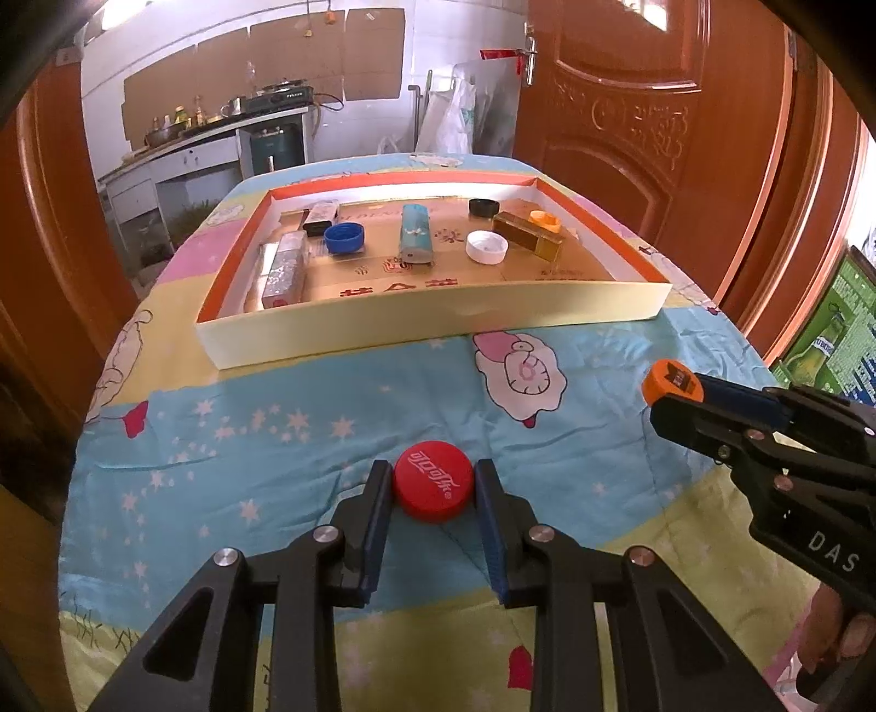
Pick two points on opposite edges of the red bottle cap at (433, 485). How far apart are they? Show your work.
Actual size ≈ 3.0 cm
Edge pixels: (433, 441), (433, 523)
Apparent size = 523 - 441 = 82 px
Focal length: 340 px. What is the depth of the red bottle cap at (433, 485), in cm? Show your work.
Depth = focal length × actual size / apparent size = 340 × 3.0 / 82 = 12.4 cm
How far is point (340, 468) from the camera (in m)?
0.131
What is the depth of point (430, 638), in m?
0.090
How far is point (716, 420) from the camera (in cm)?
9.1
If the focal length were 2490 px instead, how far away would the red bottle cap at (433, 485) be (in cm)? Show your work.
Depth = focal length × actual size / apparent size = 2490 × 3.0 / 82 = 91.1 cm
